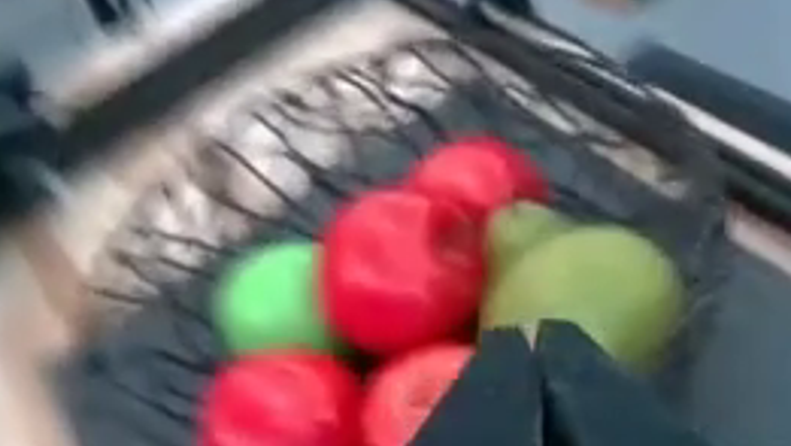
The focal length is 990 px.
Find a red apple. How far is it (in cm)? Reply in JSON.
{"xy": [277, 435], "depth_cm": 42.9}
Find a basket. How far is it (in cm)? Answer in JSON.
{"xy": [343, 122], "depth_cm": 71.9}
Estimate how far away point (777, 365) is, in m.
0.475
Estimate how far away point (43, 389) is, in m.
0.619
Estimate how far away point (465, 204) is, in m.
0.496
